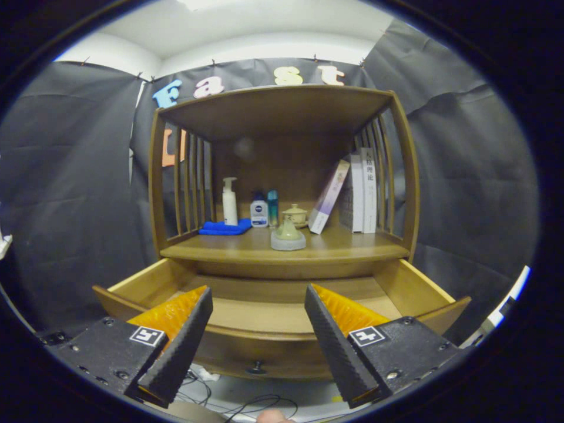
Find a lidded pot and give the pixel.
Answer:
(294, 215)

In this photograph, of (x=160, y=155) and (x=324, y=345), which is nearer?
(x=324, y=345)

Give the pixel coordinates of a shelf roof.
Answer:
(278, 103)

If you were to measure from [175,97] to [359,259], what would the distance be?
1.517 meters

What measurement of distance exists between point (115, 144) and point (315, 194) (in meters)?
1.248

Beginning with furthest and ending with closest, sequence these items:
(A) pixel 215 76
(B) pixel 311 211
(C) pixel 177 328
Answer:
(A) pixel 215 76, (B) pixel 311 211, (C) pixel 177 328

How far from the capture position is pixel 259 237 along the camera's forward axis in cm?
49.9

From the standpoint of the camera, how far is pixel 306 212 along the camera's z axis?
60.6 centimetres

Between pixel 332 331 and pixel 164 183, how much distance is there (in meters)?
1.218

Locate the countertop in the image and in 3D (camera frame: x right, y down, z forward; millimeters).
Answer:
(242,249), at (-83, 94, 396)

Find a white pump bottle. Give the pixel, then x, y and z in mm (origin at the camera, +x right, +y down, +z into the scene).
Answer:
(230, 201), at (-170, -39, 607)

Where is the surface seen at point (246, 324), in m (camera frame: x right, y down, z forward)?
(-0.056, 0.230, 0.273)

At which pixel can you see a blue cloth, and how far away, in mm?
(224, 228), 544 mm

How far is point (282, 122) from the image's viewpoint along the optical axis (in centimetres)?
51.3

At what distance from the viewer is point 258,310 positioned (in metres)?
0.323

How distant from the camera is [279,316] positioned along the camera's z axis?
0.992ft

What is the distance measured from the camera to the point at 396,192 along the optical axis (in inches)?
38.75

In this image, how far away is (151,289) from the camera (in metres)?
0.275

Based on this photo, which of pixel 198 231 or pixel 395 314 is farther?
pixel 198 231

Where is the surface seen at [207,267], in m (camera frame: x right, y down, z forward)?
(-0.199, 0.176, 0.466)

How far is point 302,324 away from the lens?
0.909 ft

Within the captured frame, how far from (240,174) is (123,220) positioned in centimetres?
86.7
